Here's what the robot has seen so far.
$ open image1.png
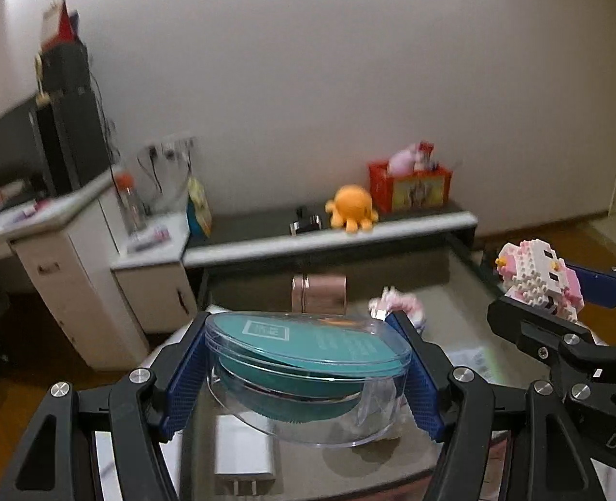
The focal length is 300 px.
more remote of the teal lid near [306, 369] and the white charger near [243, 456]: The white charger.
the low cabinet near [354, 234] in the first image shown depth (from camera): 1.051 m.
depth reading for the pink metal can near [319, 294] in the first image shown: 0.278 m.
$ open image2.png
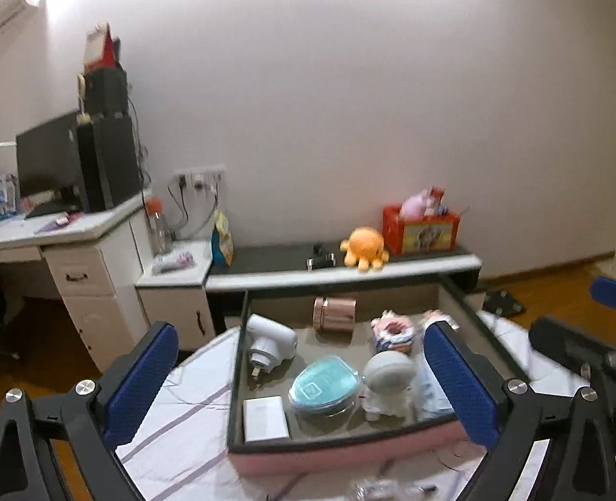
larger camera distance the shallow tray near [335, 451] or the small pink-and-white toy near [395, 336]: The small pink-and-white toy.
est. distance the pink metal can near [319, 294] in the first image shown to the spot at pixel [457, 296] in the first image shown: 0.161 m.
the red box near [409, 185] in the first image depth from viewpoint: 1.132 m.
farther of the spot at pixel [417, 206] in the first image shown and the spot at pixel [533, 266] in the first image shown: The spot at pixel [417, 206] in the first image shown.
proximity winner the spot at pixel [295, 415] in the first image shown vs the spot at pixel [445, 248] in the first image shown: The spot at pixel [295, 415] in the first image shown.
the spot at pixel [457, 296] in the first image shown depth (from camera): 0.305 m.
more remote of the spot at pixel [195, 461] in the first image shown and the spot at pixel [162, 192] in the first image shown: The spot at pixel [162, 192] in the first image shown.
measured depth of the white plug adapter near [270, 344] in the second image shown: 0.311 m.
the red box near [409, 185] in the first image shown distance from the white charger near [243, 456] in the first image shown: 1.141 m.
